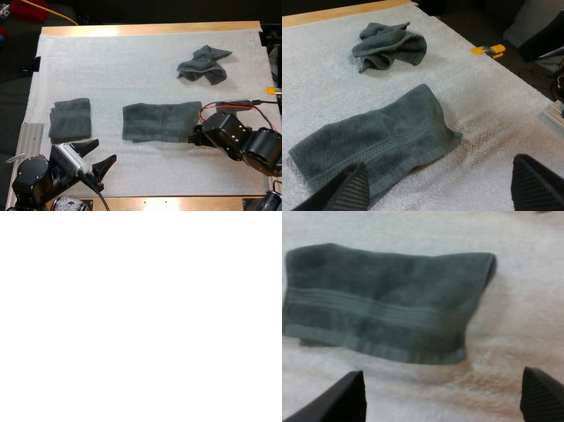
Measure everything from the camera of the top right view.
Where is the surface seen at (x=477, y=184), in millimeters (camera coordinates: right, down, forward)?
(90, 131, 446)

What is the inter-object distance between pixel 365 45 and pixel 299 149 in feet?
0.884

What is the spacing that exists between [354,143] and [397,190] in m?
0.107

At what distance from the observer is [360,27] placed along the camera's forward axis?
27.43 inches

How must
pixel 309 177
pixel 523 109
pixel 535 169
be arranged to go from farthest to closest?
pixel 523 109 > pixel 309 177 > pixel 535 169

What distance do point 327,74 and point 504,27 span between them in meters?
1.054

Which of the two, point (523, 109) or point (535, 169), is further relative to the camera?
point (523, 109)

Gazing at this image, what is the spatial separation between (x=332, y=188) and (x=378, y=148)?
1.234ft

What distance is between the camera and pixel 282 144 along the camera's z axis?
0.423 metres

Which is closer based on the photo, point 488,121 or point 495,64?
point 488,121

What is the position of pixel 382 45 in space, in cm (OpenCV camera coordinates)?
(-8.8, -13.2, 59.7)

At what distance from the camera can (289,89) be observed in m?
0.501

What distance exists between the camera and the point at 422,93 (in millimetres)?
539

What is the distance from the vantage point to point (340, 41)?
0.637 meters

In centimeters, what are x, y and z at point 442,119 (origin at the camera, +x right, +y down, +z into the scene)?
(3.8, 2.7, 51.8)

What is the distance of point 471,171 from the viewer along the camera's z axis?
45.9 centimetres

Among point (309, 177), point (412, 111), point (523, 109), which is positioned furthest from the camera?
point (523, 109)

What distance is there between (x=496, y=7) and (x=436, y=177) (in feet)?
3.800

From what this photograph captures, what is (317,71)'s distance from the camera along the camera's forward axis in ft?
1.803

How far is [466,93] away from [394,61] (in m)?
0.181

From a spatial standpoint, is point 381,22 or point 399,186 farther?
point 381,22

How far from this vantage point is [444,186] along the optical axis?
43.0 centimetres

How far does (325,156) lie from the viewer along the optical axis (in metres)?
0.421
